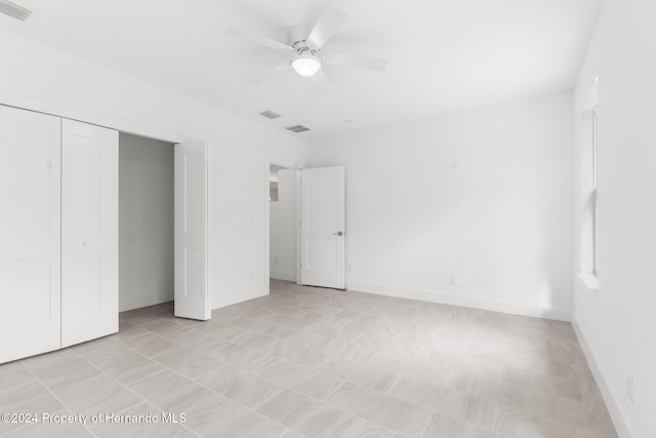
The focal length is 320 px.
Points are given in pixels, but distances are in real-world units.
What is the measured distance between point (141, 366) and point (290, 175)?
4.64 metres

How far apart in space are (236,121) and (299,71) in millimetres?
2312

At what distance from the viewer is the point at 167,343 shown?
10.5 ft

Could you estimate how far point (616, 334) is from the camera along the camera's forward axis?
6.44ft

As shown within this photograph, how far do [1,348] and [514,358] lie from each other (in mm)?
4417

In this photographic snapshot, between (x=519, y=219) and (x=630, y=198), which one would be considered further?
(x=519, y=219)

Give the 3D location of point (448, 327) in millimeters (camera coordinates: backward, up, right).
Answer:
(-3699, -1259, 1395)

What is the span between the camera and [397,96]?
4.05 metres

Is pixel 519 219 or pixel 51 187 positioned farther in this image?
pixel 519 219

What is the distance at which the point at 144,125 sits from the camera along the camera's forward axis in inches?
145

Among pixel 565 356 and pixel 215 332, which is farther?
pixel 215 332

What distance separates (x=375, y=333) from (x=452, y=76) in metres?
2.92

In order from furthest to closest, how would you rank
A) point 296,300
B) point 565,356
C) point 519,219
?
point 296,300, point 519,219, point 565,356

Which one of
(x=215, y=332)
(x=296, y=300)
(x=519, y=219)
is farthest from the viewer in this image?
(x=296, y=300)

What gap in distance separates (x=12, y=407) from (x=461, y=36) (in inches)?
168

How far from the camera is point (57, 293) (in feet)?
9.87

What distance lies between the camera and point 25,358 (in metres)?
2.81

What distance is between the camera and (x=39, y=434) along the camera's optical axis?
1.83m

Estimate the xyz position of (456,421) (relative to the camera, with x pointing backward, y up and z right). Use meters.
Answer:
(-1.97, -1.25, 0.79)

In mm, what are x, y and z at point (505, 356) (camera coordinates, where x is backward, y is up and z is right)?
(-2908, -1251, 1620)

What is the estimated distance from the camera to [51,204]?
2.97m

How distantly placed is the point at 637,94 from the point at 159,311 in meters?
5.13

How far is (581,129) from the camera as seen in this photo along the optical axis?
10.7ft
